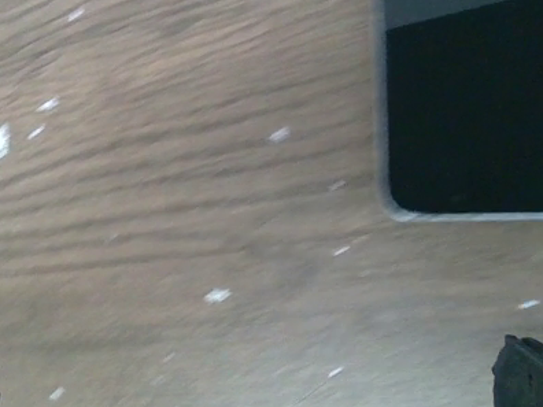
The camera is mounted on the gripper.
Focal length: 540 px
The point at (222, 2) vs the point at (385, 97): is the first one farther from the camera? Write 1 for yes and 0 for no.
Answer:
1
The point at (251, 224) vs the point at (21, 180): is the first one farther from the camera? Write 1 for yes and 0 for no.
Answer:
0
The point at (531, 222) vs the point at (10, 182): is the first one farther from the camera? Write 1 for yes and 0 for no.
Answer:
0
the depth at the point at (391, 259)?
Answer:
About 22.0 cm from the camera.
